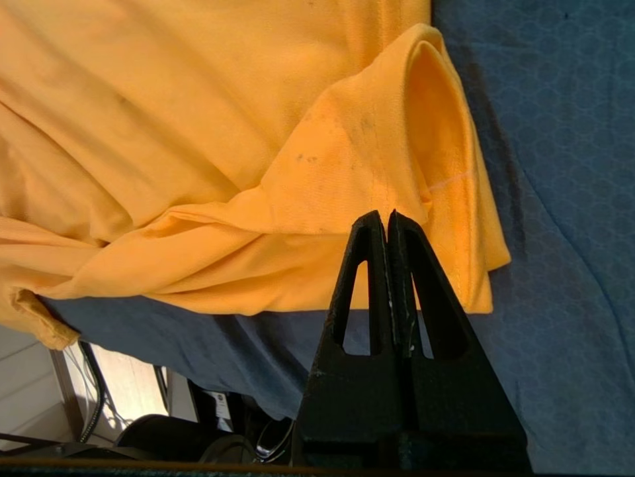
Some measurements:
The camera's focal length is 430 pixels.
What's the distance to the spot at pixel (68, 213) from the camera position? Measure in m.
0.284 meters
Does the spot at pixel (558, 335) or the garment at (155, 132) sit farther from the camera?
the garment at (155, 132)
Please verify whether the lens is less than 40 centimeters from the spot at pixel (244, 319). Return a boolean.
true
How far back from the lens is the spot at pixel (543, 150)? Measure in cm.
15.3 centimeters
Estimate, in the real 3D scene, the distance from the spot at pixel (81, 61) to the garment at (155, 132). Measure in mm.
54 millimeters
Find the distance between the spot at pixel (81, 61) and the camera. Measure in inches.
8.9 inches
